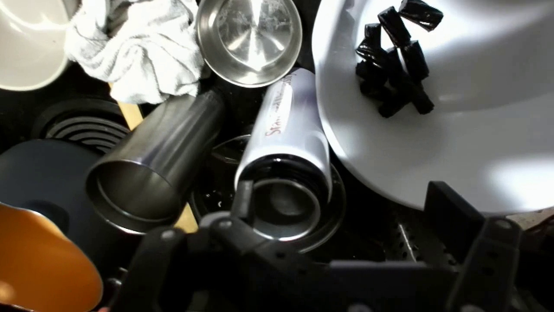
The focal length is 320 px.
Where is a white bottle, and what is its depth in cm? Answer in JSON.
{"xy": [288, 119], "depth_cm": 26.0}
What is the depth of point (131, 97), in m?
0.335
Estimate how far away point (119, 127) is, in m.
0.429
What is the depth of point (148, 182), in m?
0.295
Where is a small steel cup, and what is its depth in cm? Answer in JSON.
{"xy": [250, 43], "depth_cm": 35.7}
